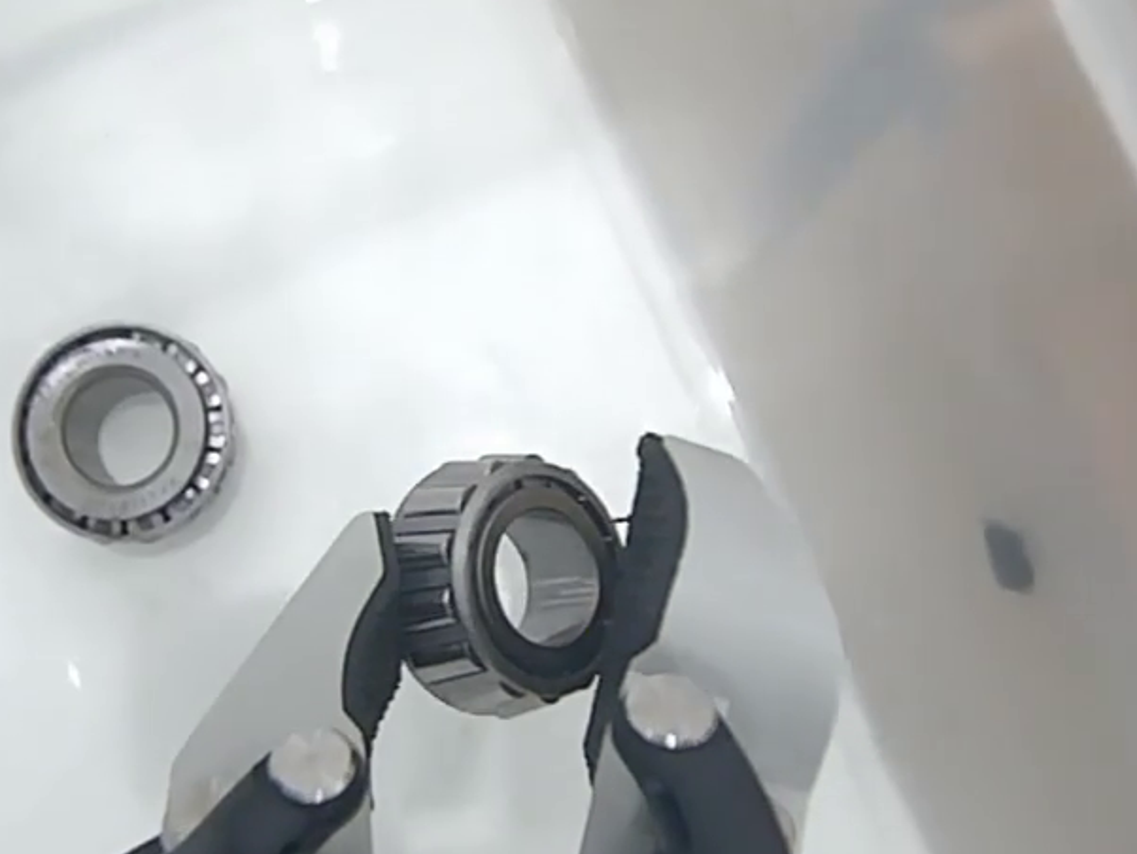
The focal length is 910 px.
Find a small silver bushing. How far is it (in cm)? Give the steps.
Location: (101, 369)
Edges: (14, 432), (235, 432)
Span in the image = 235 - 14 = 221 px
Physical span: about 3.8 cm
Depth = focal length * physical span / span in the image = 910 * 3.8 / 221 = 15.6 cm
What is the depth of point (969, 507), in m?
0.115
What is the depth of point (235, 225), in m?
0.172
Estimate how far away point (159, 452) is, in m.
0.163
